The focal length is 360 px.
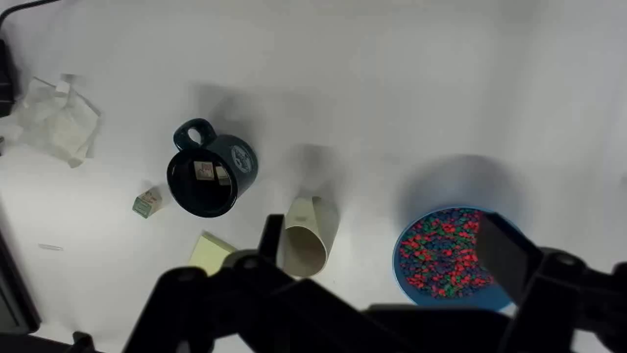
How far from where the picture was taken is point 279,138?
54.6cm

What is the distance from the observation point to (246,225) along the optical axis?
0.619 m

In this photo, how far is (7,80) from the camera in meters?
0.597

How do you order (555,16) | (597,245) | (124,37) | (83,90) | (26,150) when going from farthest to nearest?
(26,150), (83,90), (124,37), (597,245), (555,16)

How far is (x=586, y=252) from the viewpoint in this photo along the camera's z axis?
0.504 m

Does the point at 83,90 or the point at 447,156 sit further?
the point at 83,90

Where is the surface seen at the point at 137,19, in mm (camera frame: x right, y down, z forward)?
(-260, -232, 524)

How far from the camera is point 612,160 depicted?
452mm

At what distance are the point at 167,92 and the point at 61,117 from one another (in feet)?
0.702

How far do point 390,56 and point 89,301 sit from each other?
0.806m

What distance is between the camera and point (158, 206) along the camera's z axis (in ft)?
2.078

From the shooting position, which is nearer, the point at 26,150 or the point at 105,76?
the point at 105,76

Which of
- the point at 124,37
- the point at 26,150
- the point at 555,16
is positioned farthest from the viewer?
the point at 26,150

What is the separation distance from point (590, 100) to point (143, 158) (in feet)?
2.145

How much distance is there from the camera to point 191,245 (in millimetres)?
664

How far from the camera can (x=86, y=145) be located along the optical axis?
0.630 metres

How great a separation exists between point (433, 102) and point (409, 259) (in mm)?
224

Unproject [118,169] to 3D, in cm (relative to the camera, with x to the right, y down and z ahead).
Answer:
(-35.1, -1.7, 63.7)

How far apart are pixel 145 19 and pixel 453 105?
450 mm

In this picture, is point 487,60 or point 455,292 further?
point 455,292

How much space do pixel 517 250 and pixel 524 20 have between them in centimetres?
39.4

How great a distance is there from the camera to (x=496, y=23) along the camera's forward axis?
42.5cm

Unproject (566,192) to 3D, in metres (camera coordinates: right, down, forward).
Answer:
(0.333, 0.018, 0.479)
